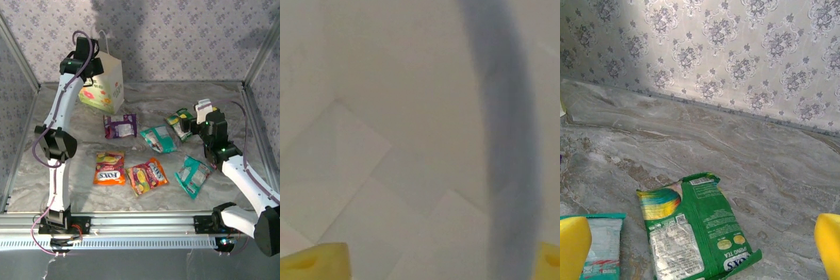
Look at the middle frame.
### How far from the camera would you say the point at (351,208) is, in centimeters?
36.1 centimeters

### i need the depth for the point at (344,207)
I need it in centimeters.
36.0 centimeters

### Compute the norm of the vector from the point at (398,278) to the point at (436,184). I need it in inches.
3.3 inches

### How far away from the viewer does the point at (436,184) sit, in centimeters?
37.7 centimeters

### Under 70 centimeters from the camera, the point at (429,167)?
Yes

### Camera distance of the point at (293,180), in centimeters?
36.1 centimeters

